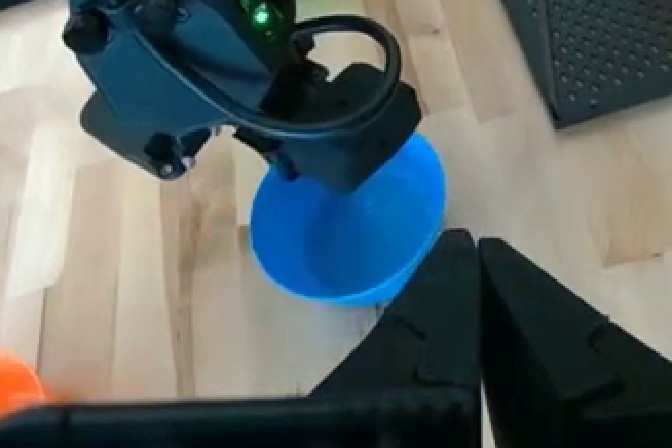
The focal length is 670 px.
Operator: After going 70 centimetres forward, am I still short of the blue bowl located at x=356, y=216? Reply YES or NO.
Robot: NO
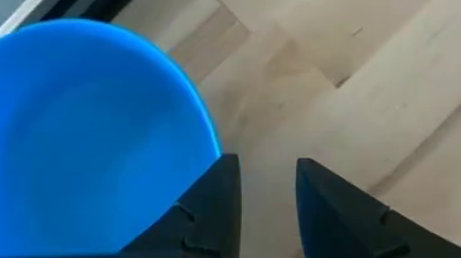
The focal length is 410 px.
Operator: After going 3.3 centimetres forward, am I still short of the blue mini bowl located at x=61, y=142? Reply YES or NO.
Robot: YES
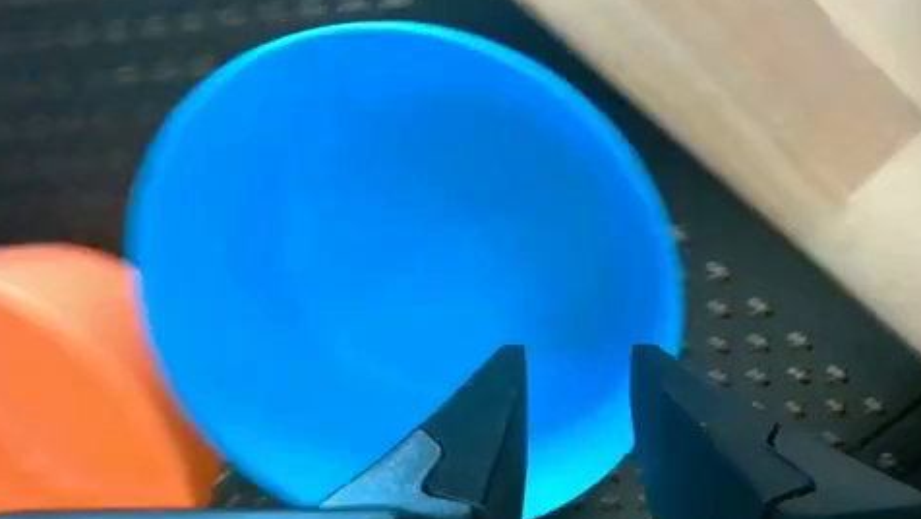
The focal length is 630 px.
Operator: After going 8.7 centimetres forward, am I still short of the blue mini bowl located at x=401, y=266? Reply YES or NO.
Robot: NO
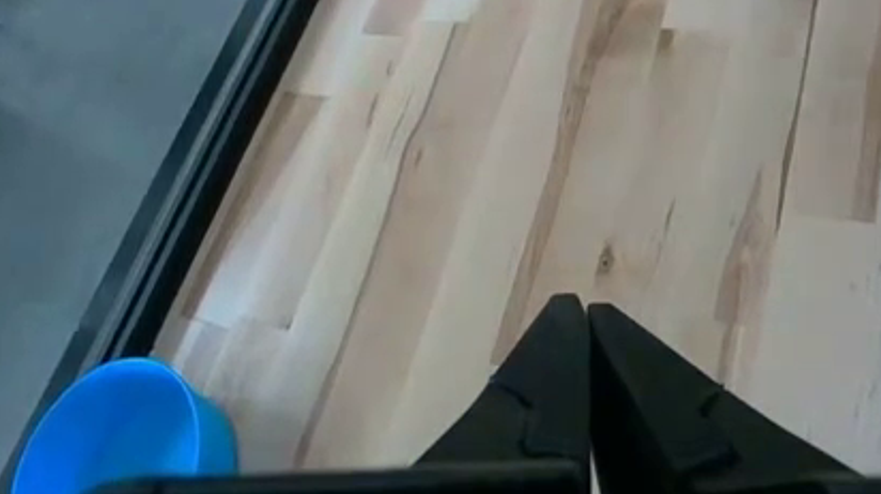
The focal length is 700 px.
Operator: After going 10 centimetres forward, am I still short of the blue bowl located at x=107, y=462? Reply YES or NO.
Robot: YES
